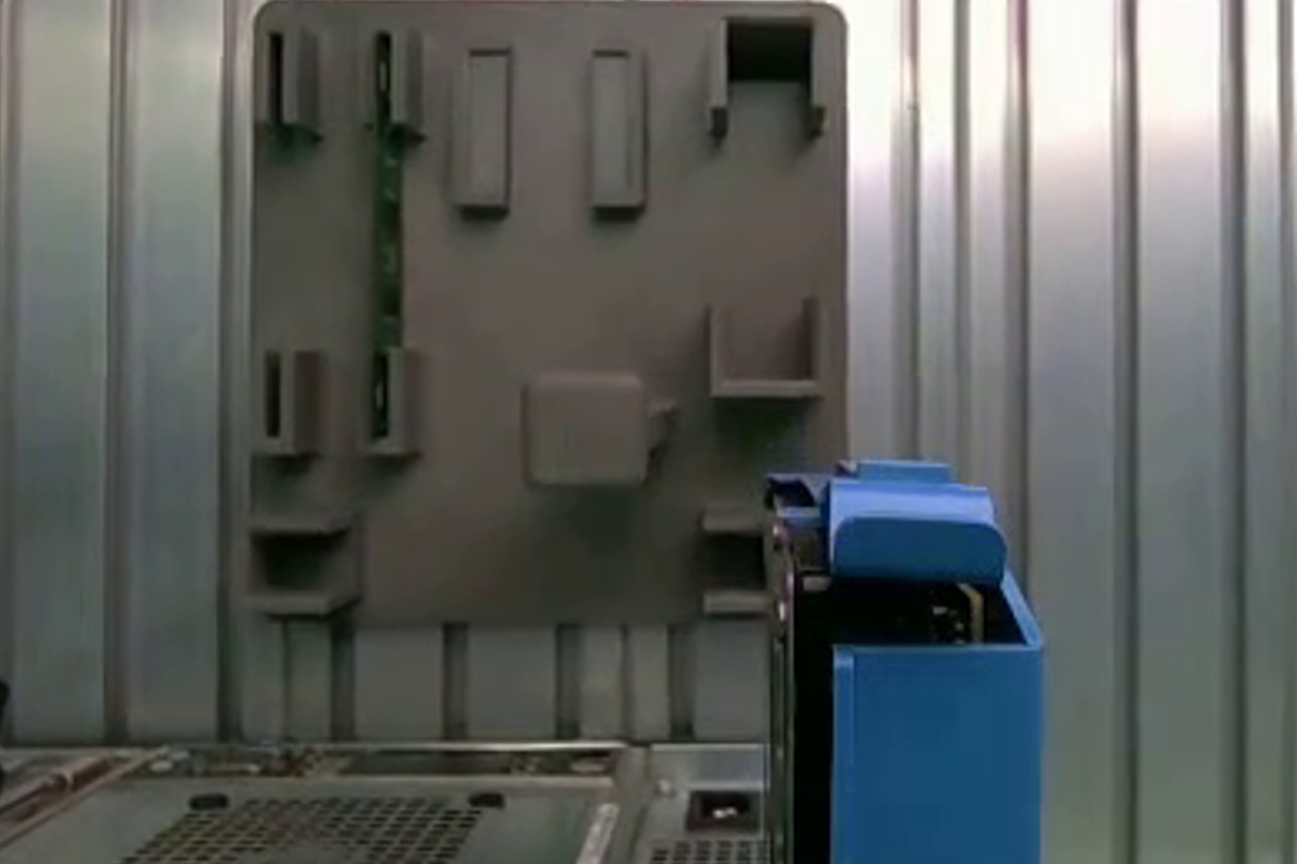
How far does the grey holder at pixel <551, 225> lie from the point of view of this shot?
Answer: 45.7 cm
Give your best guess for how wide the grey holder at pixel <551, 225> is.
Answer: 20.3 cm
